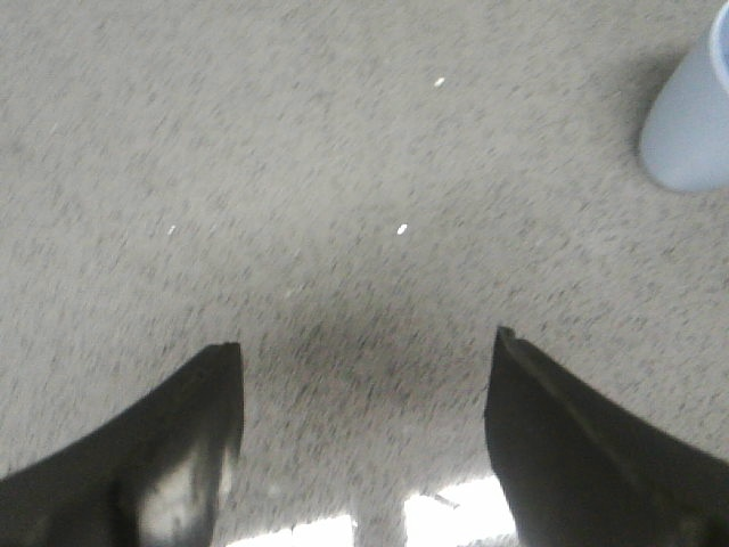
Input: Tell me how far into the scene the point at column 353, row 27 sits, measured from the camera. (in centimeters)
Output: 37.4 cm, roughly.
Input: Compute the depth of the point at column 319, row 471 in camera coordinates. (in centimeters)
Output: That's 30.0 cm.
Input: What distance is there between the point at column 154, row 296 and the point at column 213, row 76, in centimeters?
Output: Best guess: 14.7 cm.
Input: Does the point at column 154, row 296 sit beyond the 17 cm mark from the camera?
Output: Yes
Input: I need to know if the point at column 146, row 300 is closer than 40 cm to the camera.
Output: Yes
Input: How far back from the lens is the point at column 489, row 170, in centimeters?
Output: Roughly 34.4 cm.
